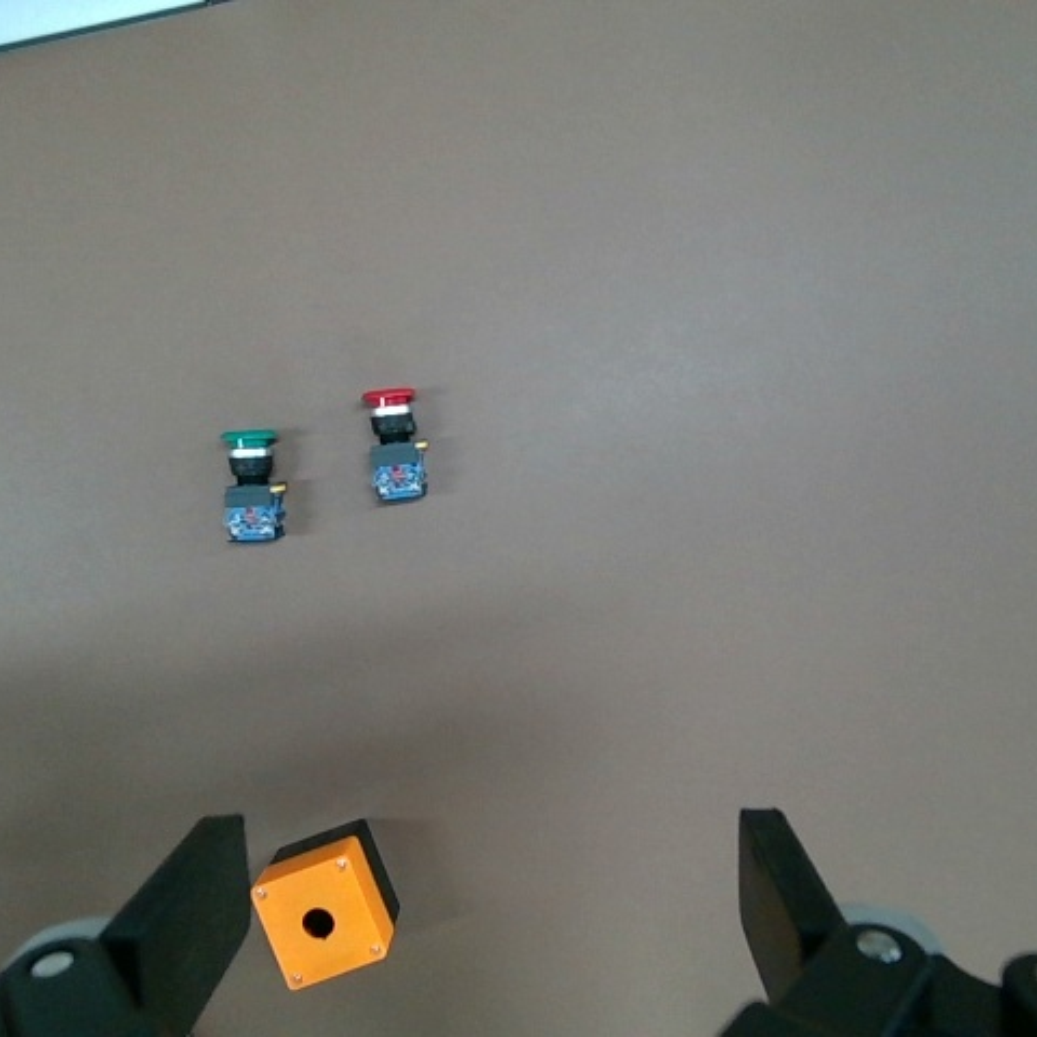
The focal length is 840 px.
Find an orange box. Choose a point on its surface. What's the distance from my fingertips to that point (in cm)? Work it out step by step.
Where the fingertips would meet: at (494, 826), depth ≈ 16.4 cm
Orange box: at (322, 904), depth ≈ 56.6 cm
Forward = object depth - fingertip depth = 56.6 - 16.4 = 40.2 cm
Right of the fingertips ≈ -14.3 cm
Down from the fingertips ≈ 20.0 cm
Total distance = sqrt(forward^2 + right^2 + down^2) = sqrt(40.2^2 + (-14.3)^2 + 20.0^2) = 47.1 cm
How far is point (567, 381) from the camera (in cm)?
60.5
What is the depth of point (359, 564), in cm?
61.2
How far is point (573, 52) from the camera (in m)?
0.587
